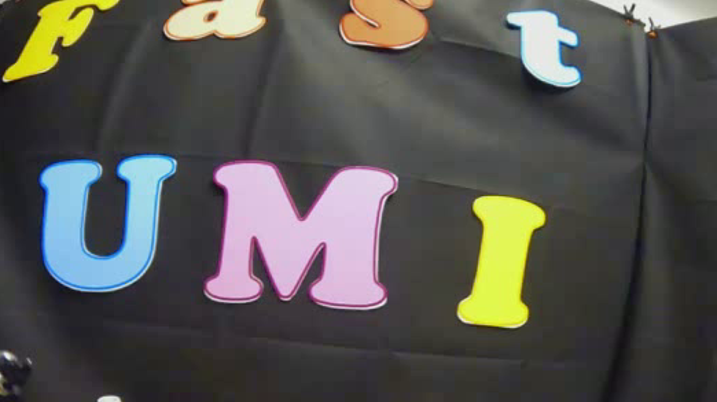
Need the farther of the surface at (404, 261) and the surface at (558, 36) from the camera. the surface at (558, 36)
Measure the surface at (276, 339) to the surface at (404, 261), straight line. 31.9cm
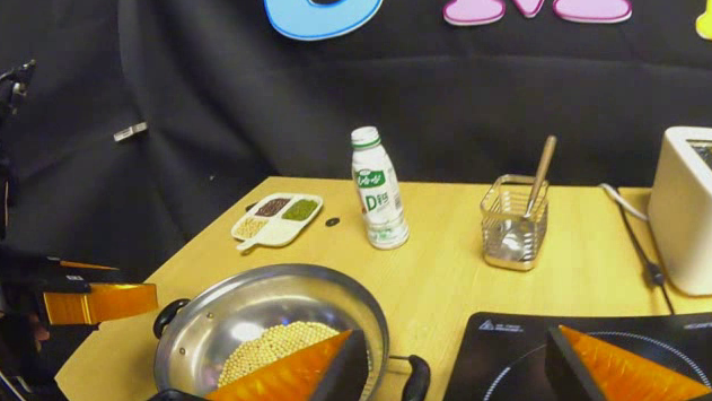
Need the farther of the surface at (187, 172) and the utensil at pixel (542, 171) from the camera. the surface at (187, 172)
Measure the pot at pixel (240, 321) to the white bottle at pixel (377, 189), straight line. 27.1cm
